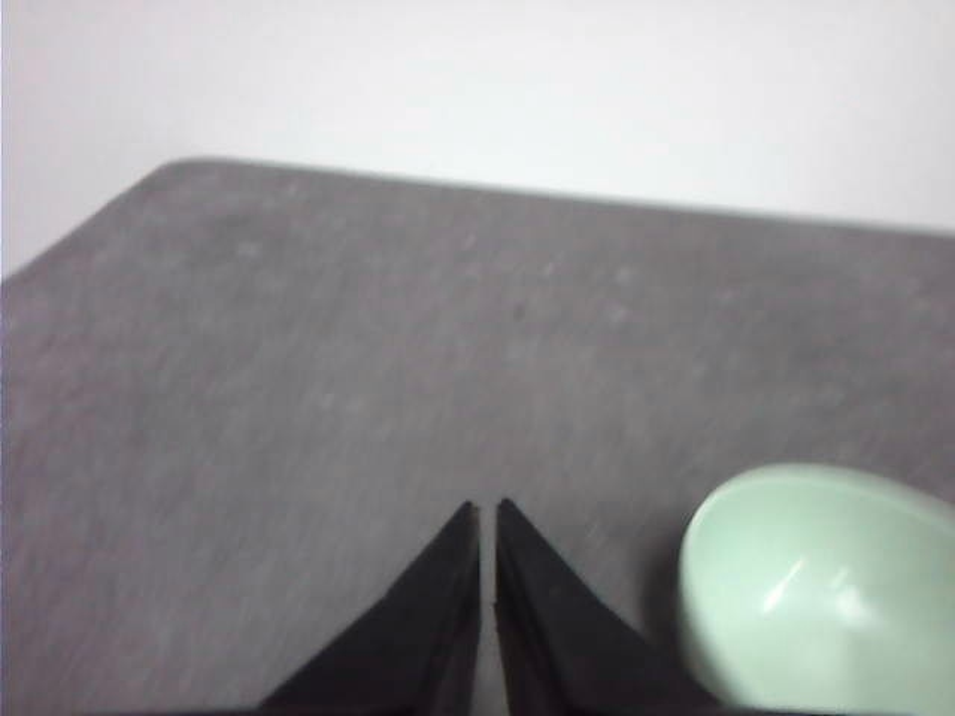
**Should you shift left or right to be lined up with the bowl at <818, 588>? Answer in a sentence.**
The side of the gripper that the bowl at <818, 588> is on is the right.

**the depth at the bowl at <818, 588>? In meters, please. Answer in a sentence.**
Looking through the camera, the bowl at <818, 588> is about 0.280 m away.

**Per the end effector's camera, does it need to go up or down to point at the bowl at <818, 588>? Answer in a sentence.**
In this camera frame, the fingers aim at the bowl at <818, 588> once they move down.

